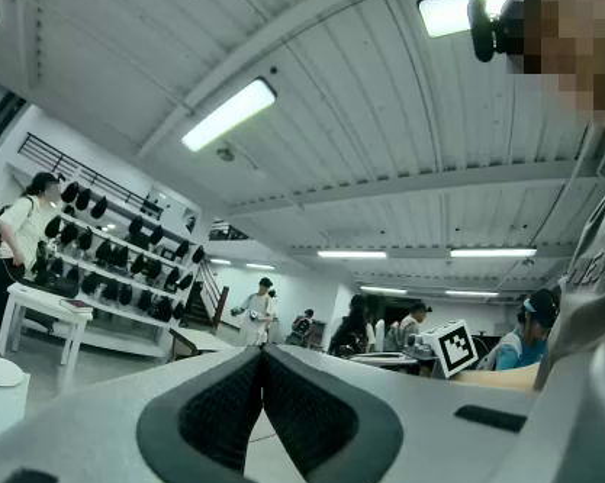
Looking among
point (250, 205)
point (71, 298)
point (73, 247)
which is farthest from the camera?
point (250, 205)

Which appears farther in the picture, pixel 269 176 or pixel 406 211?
pixel 406 211

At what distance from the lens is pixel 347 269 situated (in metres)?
5.589

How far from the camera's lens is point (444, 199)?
8.495 ft

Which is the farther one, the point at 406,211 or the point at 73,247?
the point at 406,211

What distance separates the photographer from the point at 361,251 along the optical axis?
3.799 metres

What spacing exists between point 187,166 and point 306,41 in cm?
255.0

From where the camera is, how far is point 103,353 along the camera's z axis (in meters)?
1.866

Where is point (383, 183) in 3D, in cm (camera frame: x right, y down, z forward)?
(95.6, -66.5, 252.3)

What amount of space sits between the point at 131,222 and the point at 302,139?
90.53 inches

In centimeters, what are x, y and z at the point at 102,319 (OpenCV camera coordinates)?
(-291.3, 122.4, 233.0)

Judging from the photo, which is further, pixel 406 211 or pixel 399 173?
pixel 406 211

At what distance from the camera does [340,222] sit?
381.2cm

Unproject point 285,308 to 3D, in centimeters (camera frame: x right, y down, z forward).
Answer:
(-40.2, 167.2, 537.3)

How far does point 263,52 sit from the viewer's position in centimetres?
133.6

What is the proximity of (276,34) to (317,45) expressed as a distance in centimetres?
34.4

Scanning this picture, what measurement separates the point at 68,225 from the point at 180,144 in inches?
68.66

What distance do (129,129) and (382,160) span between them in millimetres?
3295

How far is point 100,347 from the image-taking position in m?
1.940

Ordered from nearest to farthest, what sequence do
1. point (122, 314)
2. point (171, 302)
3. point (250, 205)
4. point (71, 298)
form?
point (71, 298)
point (122, 314)
point (171, 302)
point (250, 205)

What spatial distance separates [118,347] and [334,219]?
371.2cm

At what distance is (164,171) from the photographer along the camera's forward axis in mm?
2999

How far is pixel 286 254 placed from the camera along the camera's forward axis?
16.594 ft
